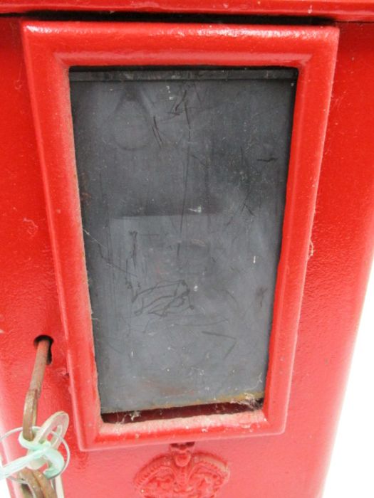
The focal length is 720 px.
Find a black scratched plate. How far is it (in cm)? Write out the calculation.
Pixel: (182, 228)
Edges: (179, 404), (184, 71)
Apparent size = √((184 - 179)² + (404 - 71)²) = 333 px
True size ≈ 14.6 cm
Depth = focal length · true size / apparent size = 720 · 14.6 / 333 = 31.6 cm
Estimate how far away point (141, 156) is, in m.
0.301
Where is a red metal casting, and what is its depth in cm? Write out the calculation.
Pixel: (65, 193)
Edges: (172, 438), (176, 25)
Apparent size = √((176 - 172)² + (438 - 25)²) = 413 px
True size ≈ 16.6 cm
Depth = focal length · true size / apparent size = 720 · 16.6 / 413 = 28.9 cm
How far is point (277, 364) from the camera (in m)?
0.339
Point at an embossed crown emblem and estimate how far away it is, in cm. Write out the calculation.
Pixel: (182, 474)
Edges: (134, 479), (228, 470)
Apparent size = √((228 - 134)² + (479 - 470)²) = 94 px
True size ≈ 4.9 cm
Depth = focal length · true size / apparent size = 720 · 4.9 / 94 = 37.5 cm
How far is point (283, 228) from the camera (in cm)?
31.7
